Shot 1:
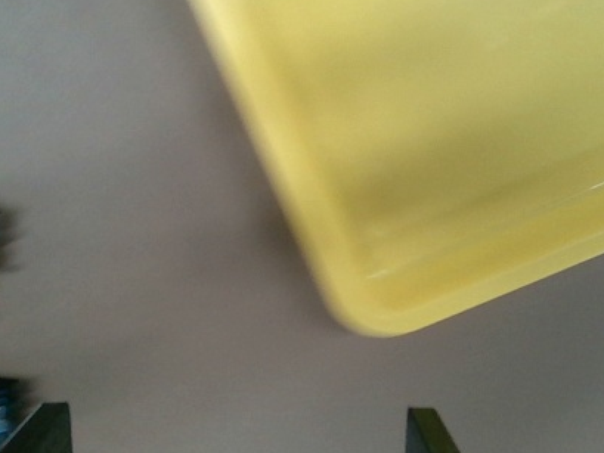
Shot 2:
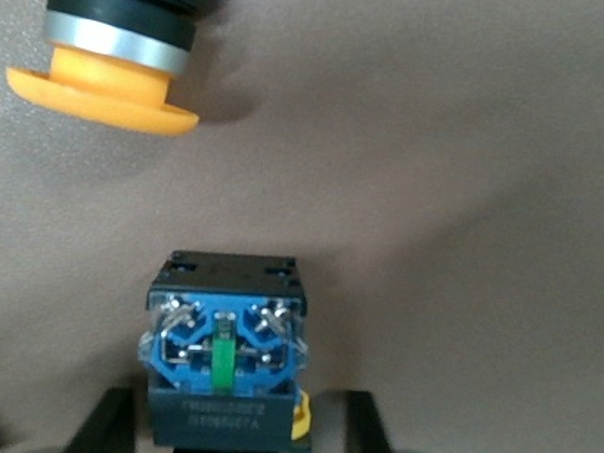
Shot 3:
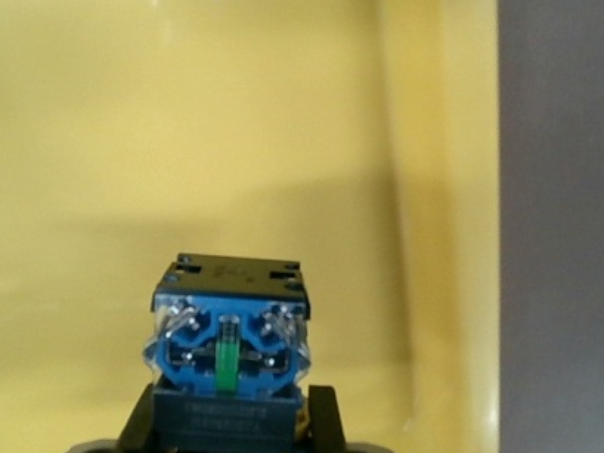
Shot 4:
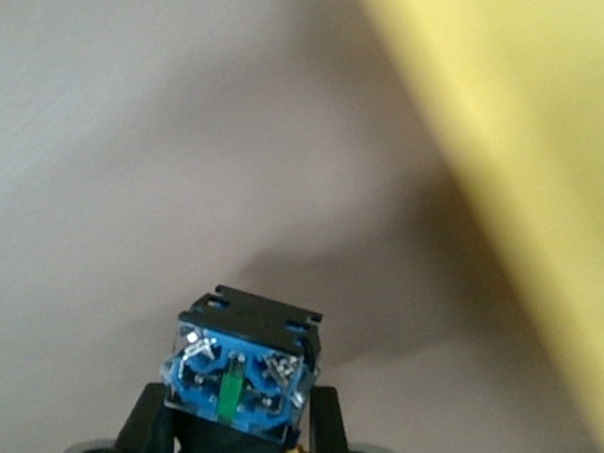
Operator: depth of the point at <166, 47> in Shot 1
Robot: about 11.6 in
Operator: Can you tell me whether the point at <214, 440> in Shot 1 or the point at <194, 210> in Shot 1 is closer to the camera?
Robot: the point at <194, 210> in Shot 1
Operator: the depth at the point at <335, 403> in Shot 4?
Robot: about 5.8 in
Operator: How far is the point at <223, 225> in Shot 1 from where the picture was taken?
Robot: about 12.9 in
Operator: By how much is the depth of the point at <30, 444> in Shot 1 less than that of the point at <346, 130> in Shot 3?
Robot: 2.6 in
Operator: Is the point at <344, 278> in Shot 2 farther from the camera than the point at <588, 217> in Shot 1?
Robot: no
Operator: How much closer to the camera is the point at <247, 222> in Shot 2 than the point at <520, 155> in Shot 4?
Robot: 1.5 in
